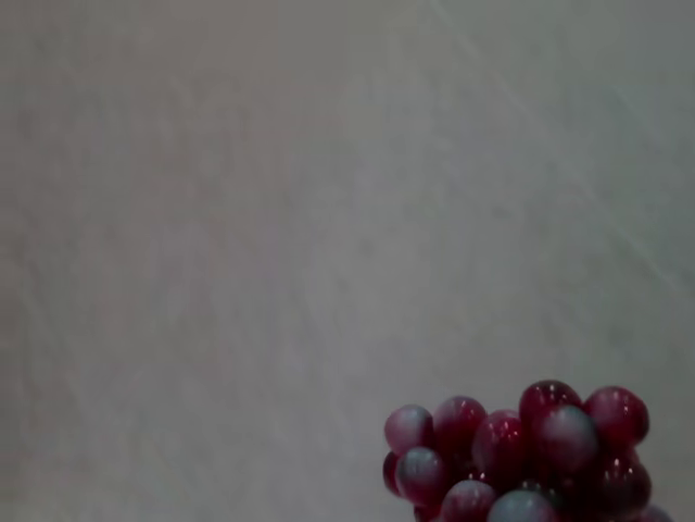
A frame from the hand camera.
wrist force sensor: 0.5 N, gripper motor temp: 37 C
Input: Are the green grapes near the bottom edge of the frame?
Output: The grapes near the bottom edge are dark red, not green.
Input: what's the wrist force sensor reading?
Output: The wrist force sensor reads 0.5 N.
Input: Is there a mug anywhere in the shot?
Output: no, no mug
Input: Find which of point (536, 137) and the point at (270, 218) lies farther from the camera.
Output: The point at (270, 218).
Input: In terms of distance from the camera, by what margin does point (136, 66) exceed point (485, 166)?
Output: 8.1 inches.
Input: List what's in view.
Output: bunch of grapes, plain grey surface
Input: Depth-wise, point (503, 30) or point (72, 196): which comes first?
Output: Point (503, 30).
